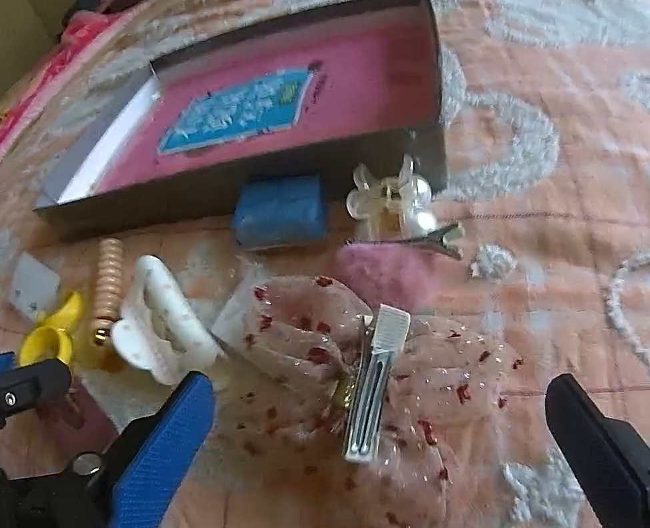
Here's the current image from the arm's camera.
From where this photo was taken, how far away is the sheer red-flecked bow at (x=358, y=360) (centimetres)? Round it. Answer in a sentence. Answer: From the viewpoint of this photo, the sheer red-flecked bow at (x=358, y=360) is 13 cm away.
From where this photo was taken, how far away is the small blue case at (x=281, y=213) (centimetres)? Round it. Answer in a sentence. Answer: From the viewpoint of this photo, the small blue case at (x=281, y=213) is 19 cm away.
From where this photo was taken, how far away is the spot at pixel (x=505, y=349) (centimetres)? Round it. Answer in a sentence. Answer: From the viewpoint of this photo, the spot at pixel (x=505, y=349) is 14 cm away.
